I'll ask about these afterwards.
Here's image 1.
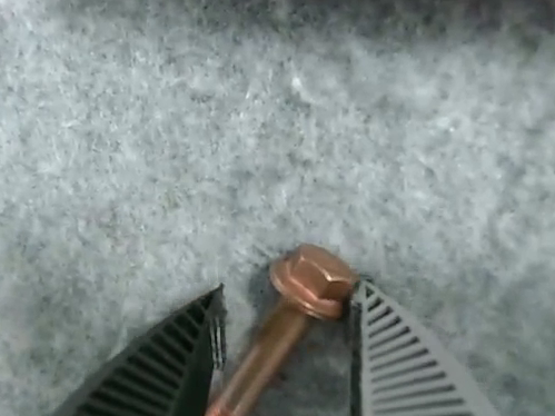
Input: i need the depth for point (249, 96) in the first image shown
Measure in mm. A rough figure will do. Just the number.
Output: 92
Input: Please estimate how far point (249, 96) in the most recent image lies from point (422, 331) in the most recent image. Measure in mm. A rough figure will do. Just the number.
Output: 55
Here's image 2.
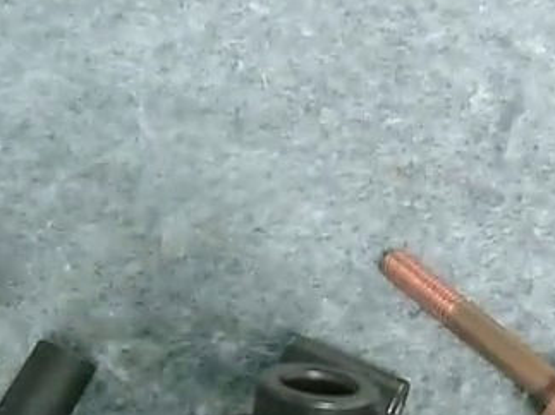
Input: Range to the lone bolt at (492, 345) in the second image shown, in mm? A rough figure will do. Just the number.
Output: 204
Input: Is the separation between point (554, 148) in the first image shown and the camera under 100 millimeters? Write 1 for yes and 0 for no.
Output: 1
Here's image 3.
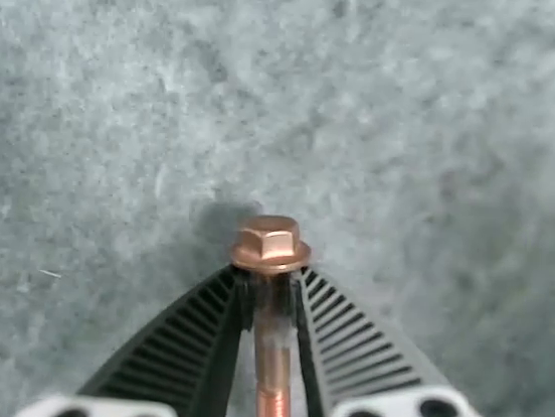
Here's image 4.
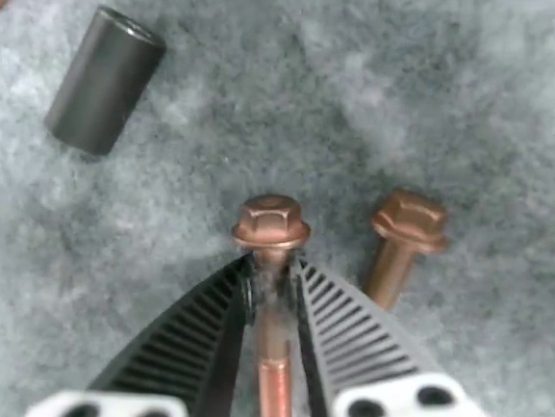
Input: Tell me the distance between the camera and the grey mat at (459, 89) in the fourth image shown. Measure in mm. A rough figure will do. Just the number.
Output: 104
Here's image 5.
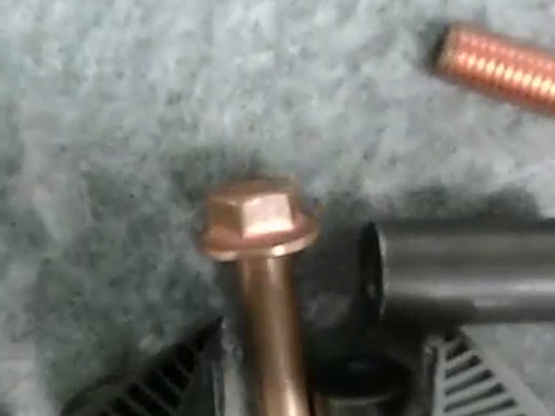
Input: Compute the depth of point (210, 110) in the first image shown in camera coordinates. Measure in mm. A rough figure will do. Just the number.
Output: 94
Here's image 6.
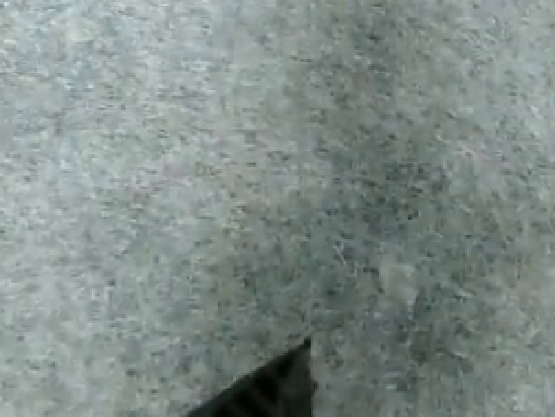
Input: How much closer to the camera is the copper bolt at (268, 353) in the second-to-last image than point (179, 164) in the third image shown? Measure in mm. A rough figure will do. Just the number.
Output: 21
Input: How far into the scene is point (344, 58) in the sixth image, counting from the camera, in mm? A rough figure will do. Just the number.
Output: 231
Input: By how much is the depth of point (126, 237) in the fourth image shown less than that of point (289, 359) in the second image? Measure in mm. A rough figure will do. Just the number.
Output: 72
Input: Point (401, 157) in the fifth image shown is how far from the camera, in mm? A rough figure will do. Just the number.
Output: 116
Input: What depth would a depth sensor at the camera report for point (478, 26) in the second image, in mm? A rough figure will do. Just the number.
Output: 282
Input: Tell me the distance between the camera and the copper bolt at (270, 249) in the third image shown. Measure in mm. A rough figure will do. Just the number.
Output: 108
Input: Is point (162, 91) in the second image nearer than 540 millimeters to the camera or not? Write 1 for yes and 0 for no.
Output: 1
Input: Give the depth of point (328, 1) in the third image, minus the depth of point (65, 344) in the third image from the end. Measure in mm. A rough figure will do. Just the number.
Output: -25
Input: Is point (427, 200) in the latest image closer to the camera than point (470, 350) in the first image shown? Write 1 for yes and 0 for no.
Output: 0
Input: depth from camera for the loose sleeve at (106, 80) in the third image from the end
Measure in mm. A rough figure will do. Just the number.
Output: 106
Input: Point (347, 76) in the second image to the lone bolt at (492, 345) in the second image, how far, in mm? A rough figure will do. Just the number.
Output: 115
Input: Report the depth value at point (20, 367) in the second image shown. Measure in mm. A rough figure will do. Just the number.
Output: 228
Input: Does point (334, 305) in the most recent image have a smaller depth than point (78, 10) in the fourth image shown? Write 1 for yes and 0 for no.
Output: 0
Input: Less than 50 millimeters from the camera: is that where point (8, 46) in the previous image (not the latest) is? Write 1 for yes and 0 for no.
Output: 0
